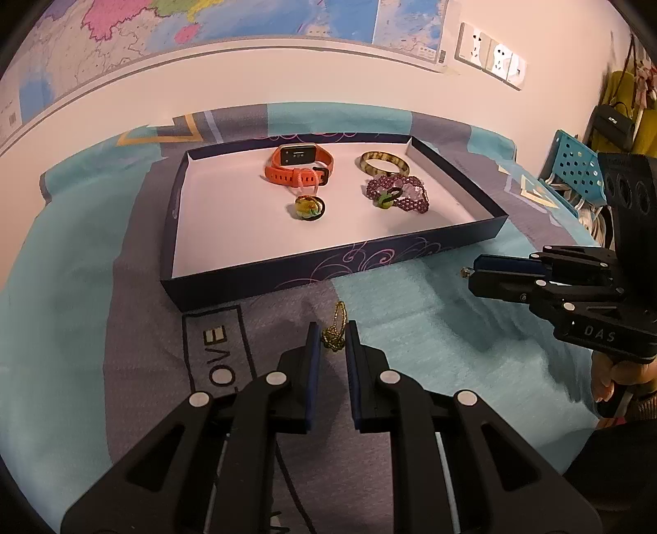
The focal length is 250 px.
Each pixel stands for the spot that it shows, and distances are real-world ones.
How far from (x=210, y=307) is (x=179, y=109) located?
32.2cm

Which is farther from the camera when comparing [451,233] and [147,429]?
[451,233]

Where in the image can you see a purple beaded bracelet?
(414, 203)

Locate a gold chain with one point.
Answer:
[335, 331]

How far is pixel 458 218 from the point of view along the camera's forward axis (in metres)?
0.242

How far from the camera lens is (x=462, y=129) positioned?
0.428 meters

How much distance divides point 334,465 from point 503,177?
19.01 inches

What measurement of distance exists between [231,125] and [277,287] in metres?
0.287

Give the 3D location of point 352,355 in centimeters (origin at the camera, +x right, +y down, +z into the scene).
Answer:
(0.8, 3.6, 9.5)

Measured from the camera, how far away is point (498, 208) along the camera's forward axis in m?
0.218

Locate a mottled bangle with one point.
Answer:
[384,162]

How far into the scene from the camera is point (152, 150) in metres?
0.280

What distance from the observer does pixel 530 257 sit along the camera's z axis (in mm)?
140

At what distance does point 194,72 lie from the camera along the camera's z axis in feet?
0.784

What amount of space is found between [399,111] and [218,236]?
38.1 centimetres

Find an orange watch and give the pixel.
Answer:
(302, 166)

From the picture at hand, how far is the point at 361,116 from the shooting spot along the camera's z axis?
0.360m

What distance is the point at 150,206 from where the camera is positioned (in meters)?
0.202

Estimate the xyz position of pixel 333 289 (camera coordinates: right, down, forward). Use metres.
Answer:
(0.002, 0.016, 0.167)

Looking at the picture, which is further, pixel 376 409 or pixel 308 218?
pixel 308 218

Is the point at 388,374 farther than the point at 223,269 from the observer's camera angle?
No
